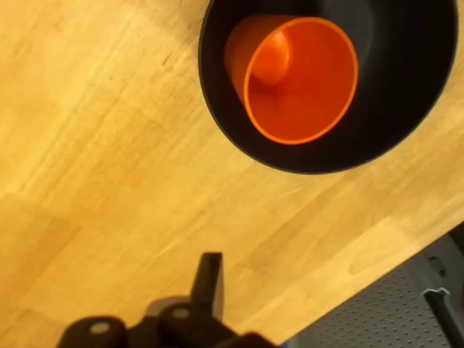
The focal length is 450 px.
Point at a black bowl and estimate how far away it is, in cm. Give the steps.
Location: (400, 30)
Edge pixels: (202, 86), (443, 86)
Size in pixels = 443 - 202 = 241 px
True size: about 16.4 cm
Depth = focal length * true size / size in pixels = 450 * 16.4 / 241 = 30.6 cm
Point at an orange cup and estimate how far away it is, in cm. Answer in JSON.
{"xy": [292, 59], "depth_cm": 34.9}
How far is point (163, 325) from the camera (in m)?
0.11
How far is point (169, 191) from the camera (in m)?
0.44
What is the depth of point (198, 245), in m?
0.49
